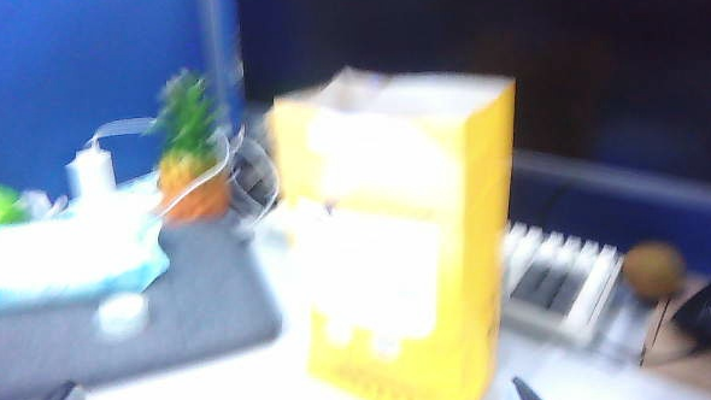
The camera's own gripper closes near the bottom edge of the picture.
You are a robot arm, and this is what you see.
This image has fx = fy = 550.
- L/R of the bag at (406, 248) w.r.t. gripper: right
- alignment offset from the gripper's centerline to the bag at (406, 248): 46 mm to the right, then 163 mm down
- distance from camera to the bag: 383 mm
